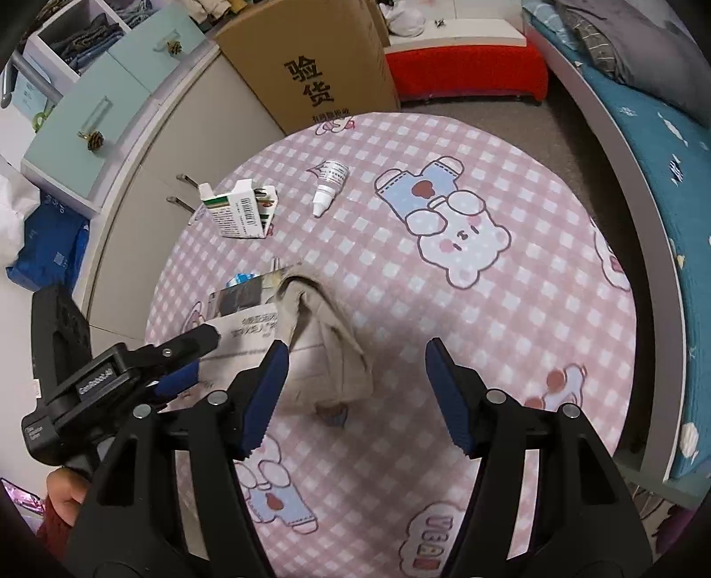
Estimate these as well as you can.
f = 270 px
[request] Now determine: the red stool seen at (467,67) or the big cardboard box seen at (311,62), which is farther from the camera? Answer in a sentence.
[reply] From the camera's viewpoint, the farther of the red stool seen at (467,67) and the big cardboard box seen at (311,62) is the red stool.
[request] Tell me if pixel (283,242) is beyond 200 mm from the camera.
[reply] yes
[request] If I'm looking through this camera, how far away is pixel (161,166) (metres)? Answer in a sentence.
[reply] The distance between the lens and pixel (161,166) is 0.513 m.
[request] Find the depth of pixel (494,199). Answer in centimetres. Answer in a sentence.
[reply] The distance from the camera to pixel (494,199) is 21.0 cm.
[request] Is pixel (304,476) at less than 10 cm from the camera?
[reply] no
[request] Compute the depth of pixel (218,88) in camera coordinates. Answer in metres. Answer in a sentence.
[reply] In this image, the depth of pixel (218,88) is roughly 0.646 m.
